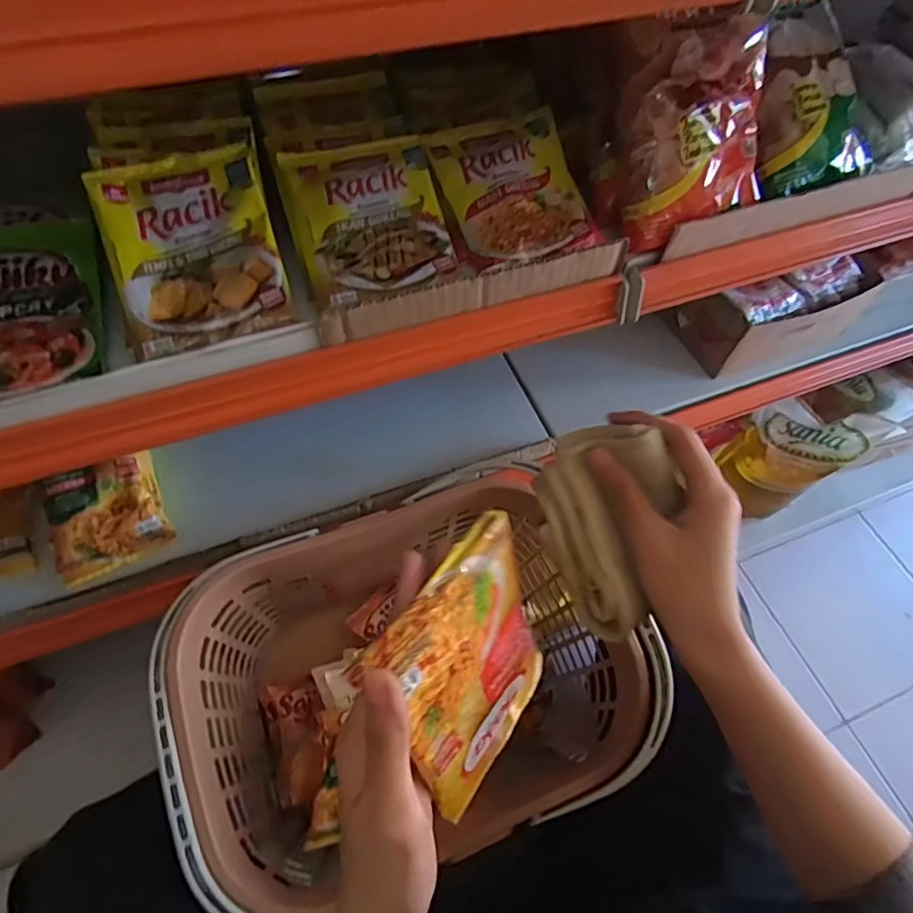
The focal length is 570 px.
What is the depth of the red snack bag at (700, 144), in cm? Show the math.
Edges: (668, 14), (663, 248)
Actual span ~ 16.5 cm
Span in pixels = sqrt((668 - 663)**2 + (248 - 14)**2) = 234 px
Distance = focal length * actual span / span in pixels = 570 * 16.5 / 234 = 40.2 cm
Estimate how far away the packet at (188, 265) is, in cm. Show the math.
Edges: (170, 155), (218, 344)
Actual span ~ 12.3 cm
Span in pixels = sqrt((218 - 170)**2 + (344 - 155)**2) = 195 px
Distance = focal length * actual span / span in pixels = 570 * 12.3 / 195 = 36.0 cm
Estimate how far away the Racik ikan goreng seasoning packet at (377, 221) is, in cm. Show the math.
Edges: (343, 146), (390, 298)
Actual span ~ 11.1 cm
Span in pixels = sqrt((390 - 343)**2 + (298 - 146)**2) = 159 px
Distance = focal length * actual span / span in pixels = 570 * 11.1 / 159 = 39.8 cm
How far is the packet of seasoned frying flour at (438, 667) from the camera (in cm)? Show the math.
Edges: (500, 510), (451, 823)
Actual span ~ 15.8 cm
Span in pixels = sqrt((500 - 451)**2 + (823 - 510)**2) = 317 px
Distance = focal length * actual span / span in pixels = 570 * 15.8 / 317 = 28.4 cm
